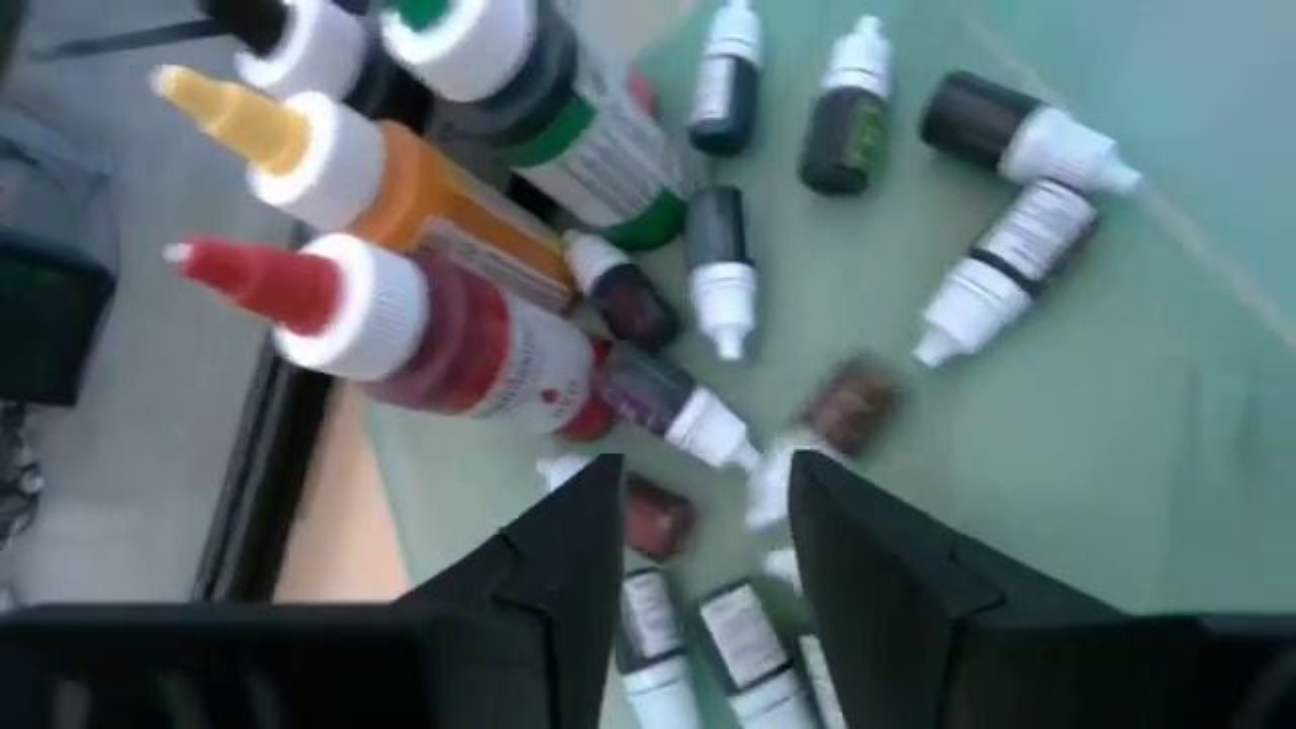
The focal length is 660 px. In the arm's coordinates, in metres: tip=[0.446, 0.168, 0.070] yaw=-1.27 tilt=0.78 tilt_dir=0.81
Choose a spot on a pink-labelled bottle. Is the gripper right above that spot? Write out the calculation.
Pink-labelled bottle: pixel (397, 322)
Spot straight below the gripper: (812, 519)
Error right in the image ~ -0.056 m
Error up in the image ~ 0.032 m
Image right, in the arm's axes = (cos(yaw), sin(yaw)) = (cos(-1.27), sin(-1.27)) = (0.296, -0.955)
Image up, in the arm's axes = (-sin(yaw), cos(yaw)) = (0.955, 0.296)
Move = error right * image right + error up * image up = -0.056 * (0.296, -0.955) + 0.032 * (0.955, 0.296) = (0.014, 0.063) m
Target = tip + move = (0.446, 0.168) + (0.014, 0.063) = (0.460, 0.231) m
Distance to move = sqrt(0.014**2 + 0.063**2) = 0.065 m
Lined up (within 0.02 m)? 0.065 >= 0.02, so no
